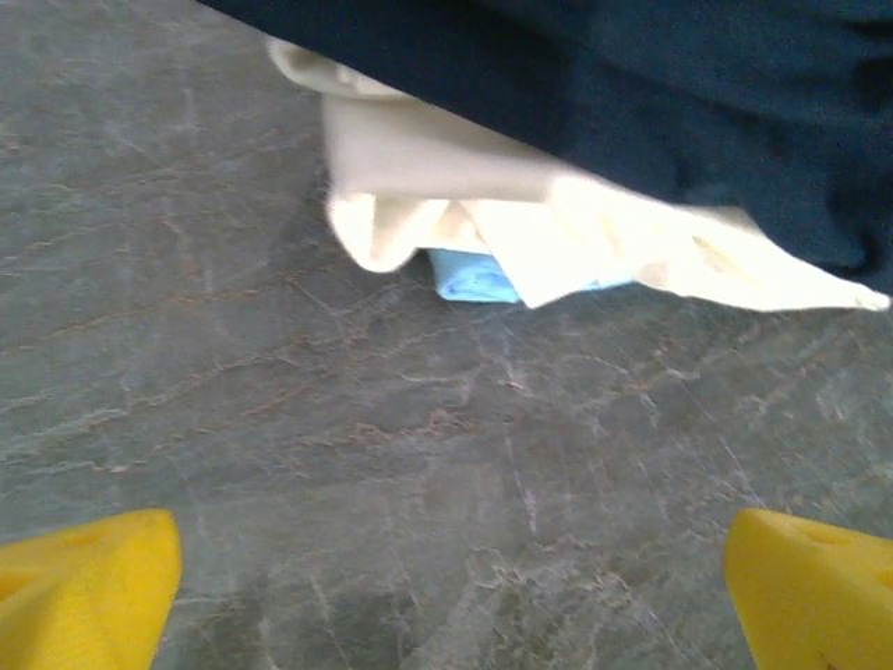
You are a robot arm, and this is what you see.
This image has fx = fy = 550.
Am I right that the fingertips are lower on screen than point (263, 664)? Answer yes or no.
No
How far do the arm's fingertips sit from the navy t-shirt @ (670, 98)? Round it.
10 centimetres
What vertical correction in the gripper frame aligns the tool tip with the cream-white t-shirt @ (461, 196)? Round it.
Up: 4 centimetres
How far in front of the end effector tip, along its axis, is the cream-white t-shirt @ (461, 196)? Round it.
7 centimetres
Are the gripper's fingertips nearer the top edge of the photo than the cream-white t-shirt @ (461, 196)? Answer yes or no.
No
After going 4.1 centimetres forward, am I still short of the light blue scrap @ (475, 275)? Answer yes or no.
Yes
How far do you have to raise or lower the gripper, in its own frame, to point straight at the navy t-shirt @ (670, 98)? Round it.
Up: 7 centimetres
